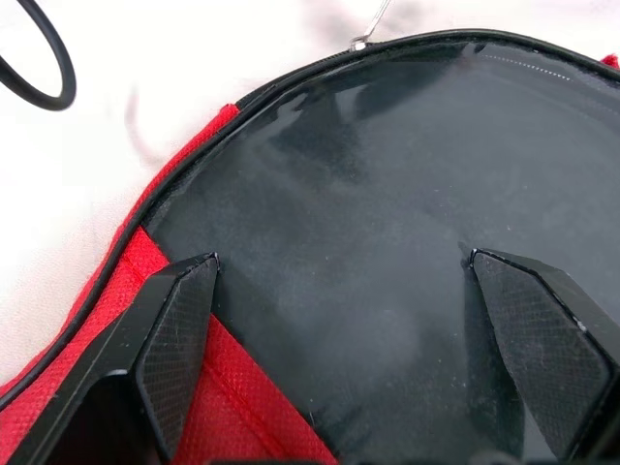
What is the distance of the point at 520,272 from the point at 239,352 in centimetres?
6.5

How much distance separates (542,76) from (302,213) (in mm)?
104

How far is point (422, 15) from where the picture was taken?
0.559 feet

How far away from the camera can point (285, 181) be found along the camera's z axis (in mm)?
114

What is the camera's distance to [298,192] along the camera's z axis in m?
0.114

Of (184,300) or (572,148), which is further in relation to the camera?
(572,148)

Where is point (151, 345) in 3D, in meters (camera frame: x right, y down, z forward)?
(-0.025, 0.019, 0.063)

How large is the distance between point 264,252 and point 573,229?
0.303 feet

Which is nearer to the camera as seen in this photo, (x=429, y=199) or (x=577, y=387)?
(x=577, y=387)

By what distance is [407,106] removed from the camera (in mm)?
128

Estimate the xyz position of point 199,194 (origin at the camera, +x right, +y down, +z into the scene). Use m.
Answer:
(-0.030, -0.011, 0.110)

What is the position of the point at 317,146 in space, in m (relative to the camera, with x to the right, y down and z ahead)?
(0.004, -0.027, 0.119)

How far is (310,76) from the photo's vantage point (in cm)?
12.7

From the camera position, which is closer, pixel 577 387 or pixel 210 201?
pixel 577 387

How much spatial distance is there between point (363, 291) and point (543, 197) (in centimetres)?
6.6

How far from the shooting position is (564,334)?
0.220ft

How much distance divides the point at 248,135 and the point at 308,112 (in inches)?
0.83

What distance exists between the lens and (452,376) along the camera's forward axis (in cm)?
9.4

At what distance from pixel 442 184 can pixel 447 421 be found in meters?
0.067

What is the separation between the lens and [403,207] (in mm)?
115

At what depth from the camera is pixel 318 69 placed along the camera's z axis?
0.127 meters
